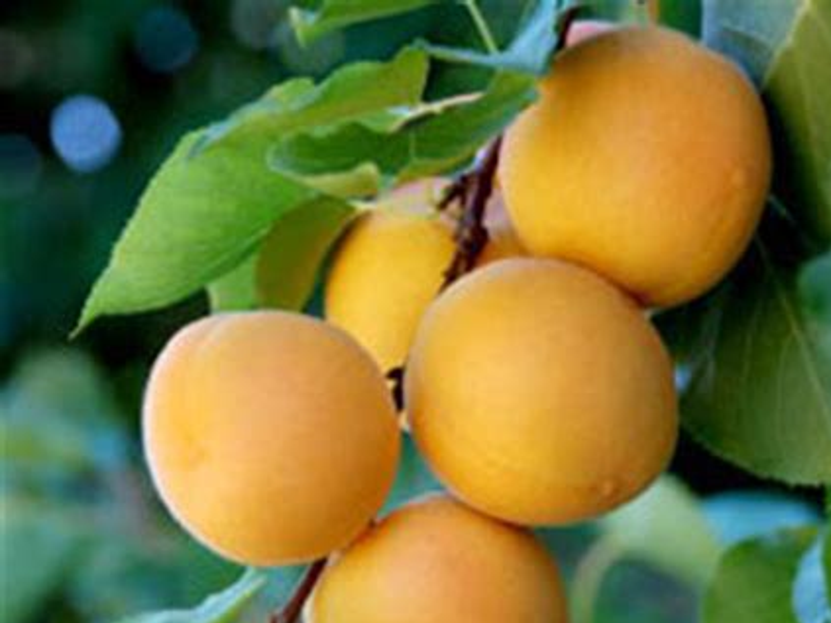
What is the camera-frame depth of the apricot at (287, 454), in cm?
67.2
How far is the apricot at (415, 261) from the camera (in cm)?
71.5
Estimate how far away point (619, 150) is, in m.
0.67
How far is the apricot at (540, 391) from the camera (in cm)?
67.2
